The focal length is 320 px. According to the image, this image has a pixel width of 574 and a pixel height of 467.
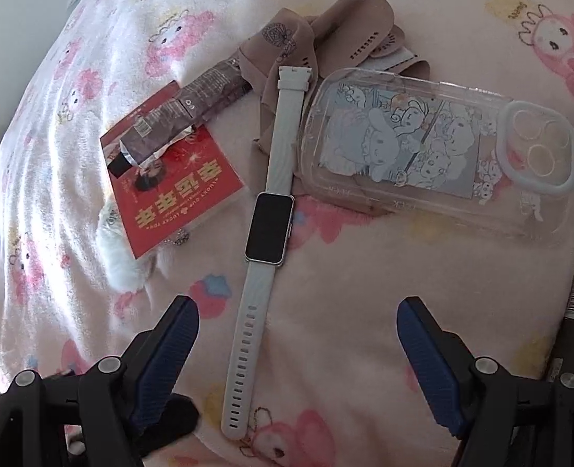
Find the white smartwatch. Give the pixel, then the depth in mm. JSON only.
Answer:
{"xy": [261, 241], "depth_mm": 186}

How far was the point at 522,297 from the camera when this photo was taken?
126 mm

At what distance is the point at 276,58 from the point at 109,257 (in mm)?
189

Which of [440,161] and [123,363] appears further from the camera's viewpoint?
[440,161]

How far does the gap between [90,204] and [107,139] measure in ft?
0.20

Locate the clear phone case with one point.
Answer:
(432, 149)

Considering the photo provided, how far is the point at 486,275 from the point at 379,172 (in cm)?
7.6

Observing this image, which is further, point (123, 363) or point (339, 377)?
point (339, 377)

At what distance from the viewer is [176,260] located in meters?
0.21

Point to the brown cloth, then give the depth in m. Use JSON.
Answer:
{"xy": [301, 34], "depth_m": 0.169}

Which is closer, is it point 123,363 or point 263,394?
point 123,363

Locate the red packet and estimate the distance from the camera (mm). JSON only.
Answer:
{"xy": [176, 191], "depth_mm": 213}

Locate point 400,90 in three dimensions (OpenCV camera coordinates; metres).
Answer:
(0.061, -0.076, 0.153)

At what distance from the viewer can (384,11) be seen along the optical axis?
0.15 meters

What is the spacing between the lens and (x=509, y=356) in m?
0.12

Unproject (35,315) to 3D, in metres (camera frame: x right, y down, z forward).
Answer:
(-0.273, 0.093, 0.262)

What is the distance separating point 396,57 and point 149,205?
190 millimetres

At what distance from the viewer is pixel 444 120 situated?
0.480 feet

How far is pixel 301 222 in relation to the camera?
182mm

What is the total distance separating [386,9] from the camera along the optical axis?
0.497ft

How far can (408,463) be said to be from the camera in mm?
127
